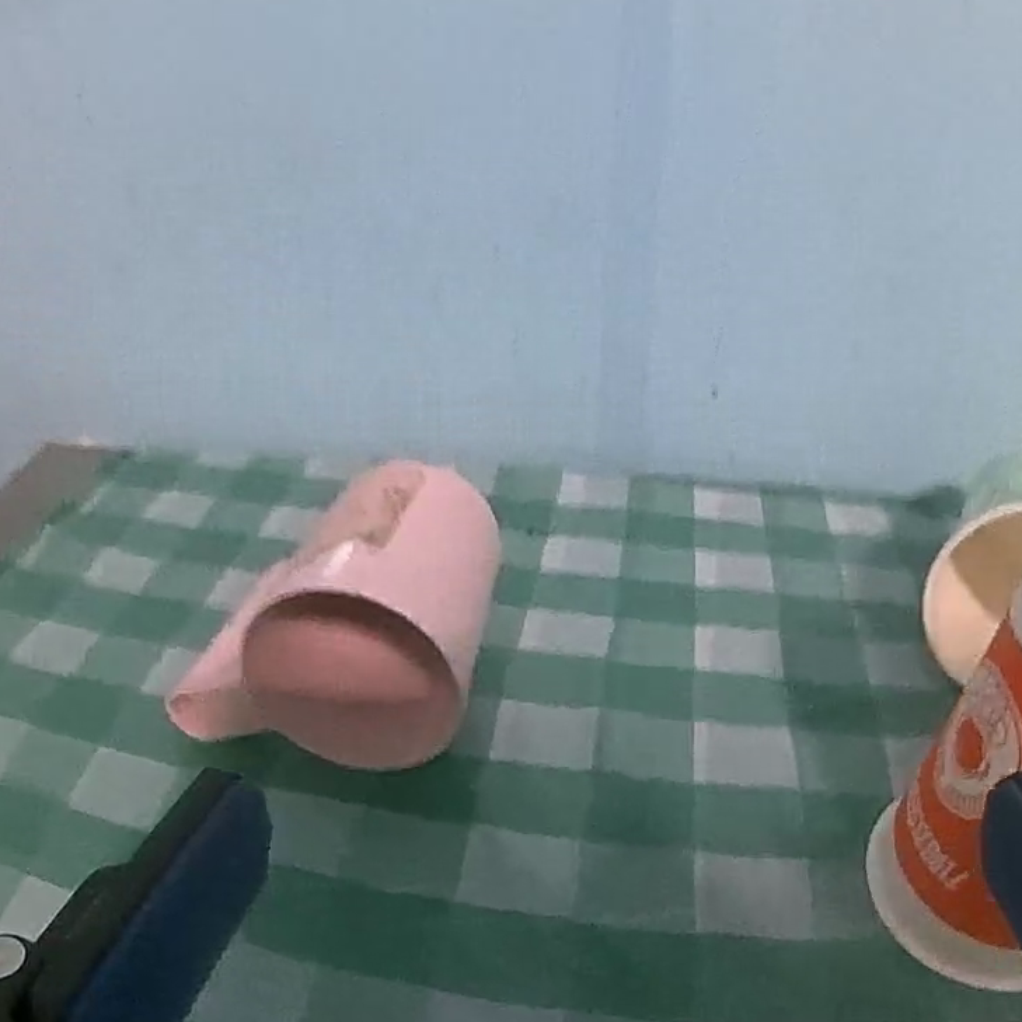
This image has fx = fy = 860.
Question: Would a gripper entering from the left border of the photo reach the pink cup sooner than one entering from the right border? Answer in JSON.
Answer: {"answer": "yes"}

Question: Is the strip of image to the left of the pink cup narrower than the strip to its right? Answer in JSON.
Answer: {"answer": "yes"}

